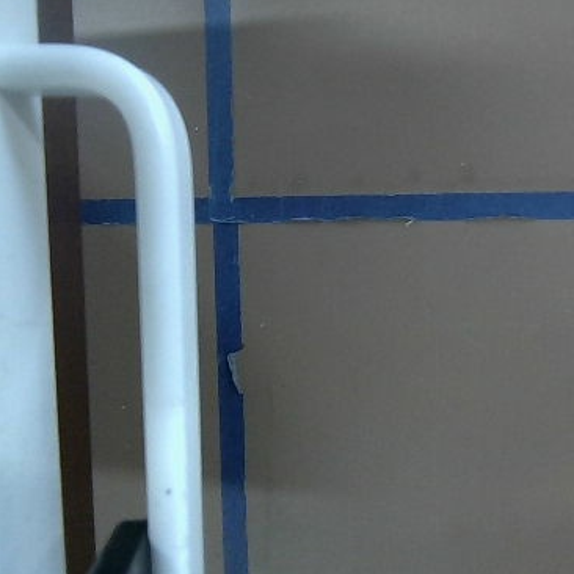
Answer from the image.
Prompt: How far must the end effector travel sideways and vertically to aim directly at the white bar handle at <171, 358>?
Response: Roughly 42 millimeters to the left and 42 millimeters up.

